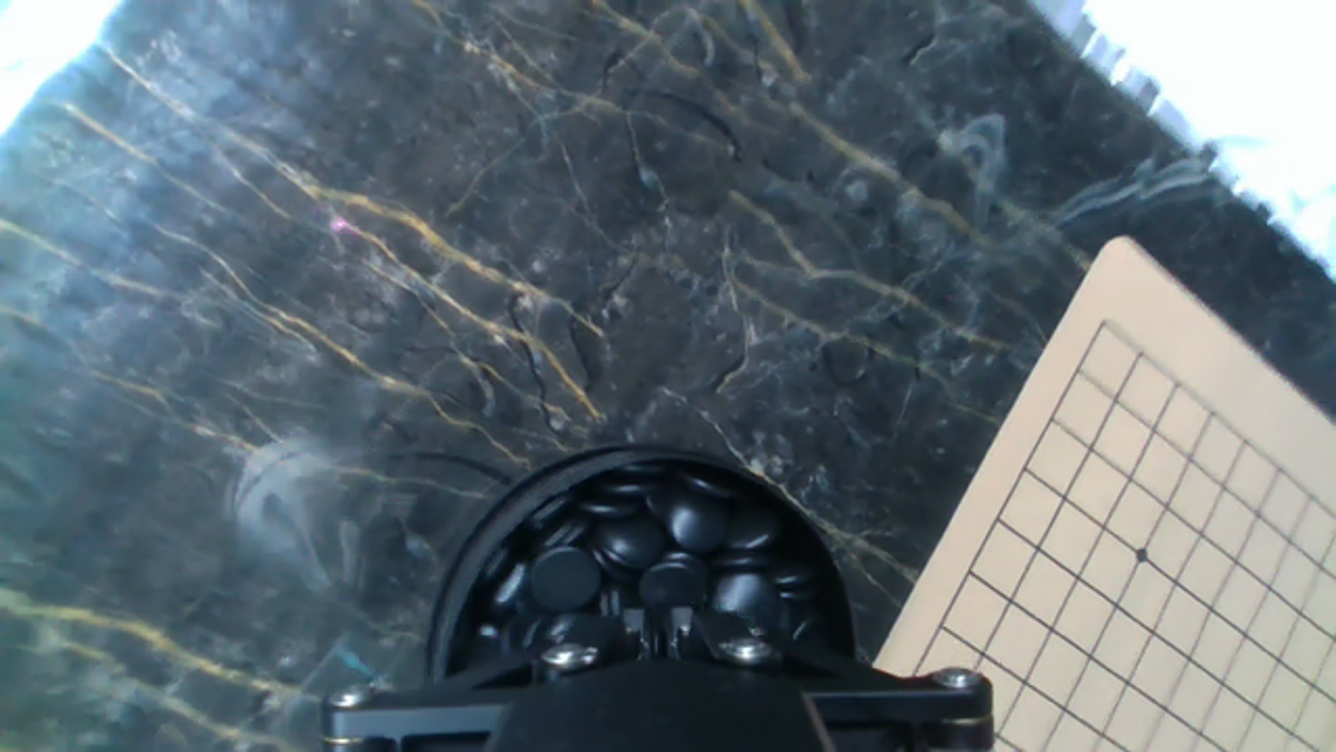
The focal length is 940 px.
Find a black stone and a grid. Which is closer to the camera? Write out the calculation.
Black stone: pixel (564, 581), depth ≈ 27.7 cm
Grid: pixel (1138, 617), depth ≈ 39.2 cm
Compare the depths: 27.7 < 39.2
Closer to the camera: black stone
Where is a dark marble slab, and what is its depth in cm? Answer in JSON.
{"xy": [428, 241], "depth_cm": 30.7}
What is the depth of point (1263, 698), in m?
0.41
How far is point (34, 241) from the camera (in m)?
0.27
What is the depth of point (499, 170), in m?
0.32
